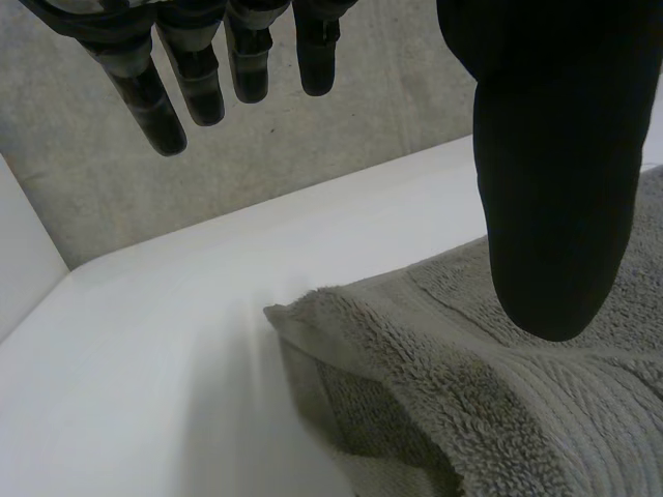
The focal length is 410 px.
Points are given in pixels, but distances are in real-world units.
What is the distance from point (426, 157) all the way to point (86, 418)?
21.29 inches

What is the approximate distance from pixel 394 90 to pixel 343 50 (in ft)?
0.331

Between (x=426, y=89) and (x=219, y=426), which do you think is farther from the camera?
(x=426, y=89)

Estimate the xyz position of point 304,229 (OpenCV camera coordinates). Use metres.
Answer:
(-0.033, -0.026, 0.474)

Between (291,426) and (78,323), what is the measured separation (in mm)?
310

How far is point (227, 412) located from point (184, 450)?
28 millimetres

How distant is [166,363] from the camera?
0.288m

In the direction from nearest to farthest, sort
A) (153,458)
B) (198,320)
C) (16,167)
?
1. (153,458)
2. (198,320)
3. (16,167)

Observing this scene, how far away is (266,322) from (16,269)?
38.0 centimetres

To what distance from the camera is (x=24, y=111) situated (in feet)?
1.765

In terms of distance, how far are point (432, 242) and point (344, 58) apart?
0.394 metres

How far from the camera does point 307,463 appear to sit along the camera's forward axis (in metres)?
0.180

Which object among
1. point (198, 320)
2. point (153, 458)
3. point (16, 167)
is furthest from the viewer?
point (16, 167)

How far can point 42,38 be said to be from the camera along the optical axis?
0.518m

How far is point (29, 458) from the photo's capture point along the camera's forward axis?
0.236m

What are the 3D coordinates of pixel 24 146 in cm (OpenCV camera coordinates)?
(-42.1, -14.4, 55.0)

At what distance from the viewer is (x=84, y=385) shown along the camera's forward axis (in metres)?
0.293

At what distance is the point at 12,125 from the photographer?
540 mm

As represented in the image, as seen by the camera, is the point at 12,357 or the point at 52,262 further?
the point at 52,262

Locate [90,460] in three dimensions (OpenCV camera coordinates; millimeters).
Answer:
(-131, 113, 218)

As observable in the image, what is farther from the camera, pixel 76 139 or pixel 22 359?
pixel 76 139

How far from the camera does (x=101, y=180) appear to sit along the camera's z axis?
586 mm

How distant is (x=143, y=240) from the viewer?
24.71 inches
